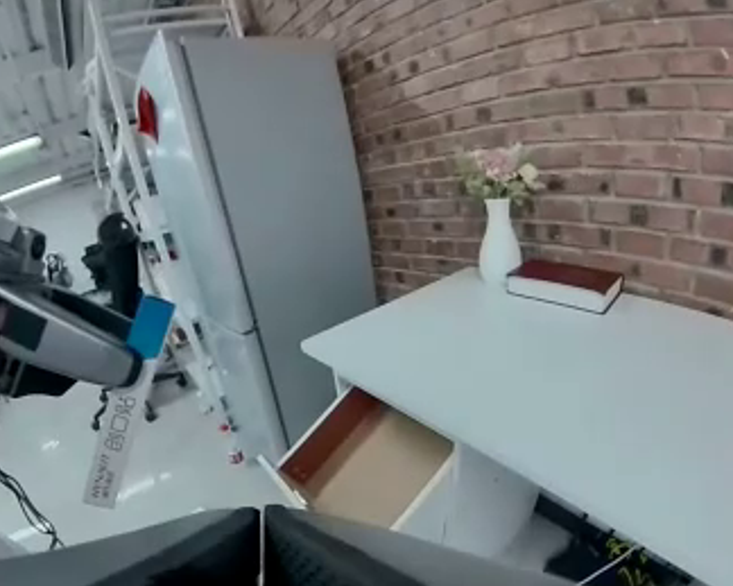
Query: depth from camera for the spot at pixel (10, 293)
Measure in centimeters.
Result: From the lens, the spot at pixel (10, 293) is about 11.6 centimeters away.
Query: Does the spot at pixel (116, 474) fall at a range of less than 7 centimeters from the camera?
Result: no
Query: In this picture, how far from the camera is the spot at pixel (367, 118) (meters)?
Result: Measured from the camera, the spot at pixel (367, 118) is 1.197 meters away.
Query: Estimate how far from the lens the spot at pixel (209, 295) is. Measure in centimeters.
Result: The spot at pixel (209, 295) is at a depth of 113.3 centimeters.
